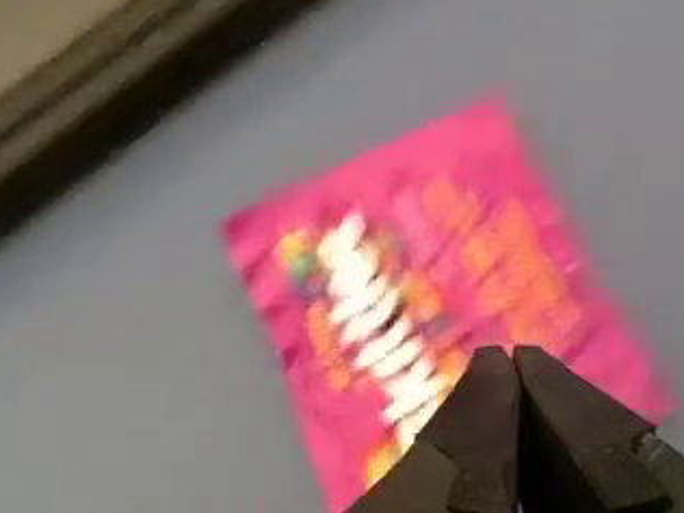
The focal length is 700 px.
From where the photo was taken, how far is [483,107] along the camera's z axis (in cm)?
16.8

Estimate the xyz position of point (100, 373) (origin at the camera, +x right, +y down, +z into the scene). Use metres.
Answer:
(-0.058, 0.029, 0.180)

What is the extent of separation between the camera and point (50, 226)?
203mm

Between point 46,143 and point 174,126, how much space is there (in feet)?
0.10

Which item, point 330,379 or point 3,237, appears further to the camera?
point 3,237

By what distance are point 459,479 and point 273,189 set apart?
128 millimetres

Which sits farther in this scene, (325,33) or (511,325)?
(325,33)

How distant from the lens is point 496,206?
0.16 meters

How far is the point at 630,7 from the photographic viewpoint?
0.555 feet

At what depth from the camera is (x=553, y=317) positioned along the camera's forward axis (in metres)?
0.14

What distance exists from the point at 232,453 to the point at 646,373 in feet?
0.30

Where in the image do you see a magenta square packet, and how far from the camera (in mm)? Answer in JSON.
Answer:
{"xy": [427, 295], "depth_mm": 154}

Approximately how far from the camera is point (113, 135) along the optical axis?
202mm

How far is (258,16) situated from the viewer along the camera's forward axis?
0.20 meters

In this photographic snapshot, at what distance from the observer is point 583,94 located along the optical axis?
165 mm

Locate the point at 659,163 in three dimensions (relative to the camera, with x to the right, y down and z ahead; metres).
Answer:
(0.072, -0.021, 0.152)

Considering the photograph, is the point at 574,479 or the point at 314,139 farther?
the point at 314,139
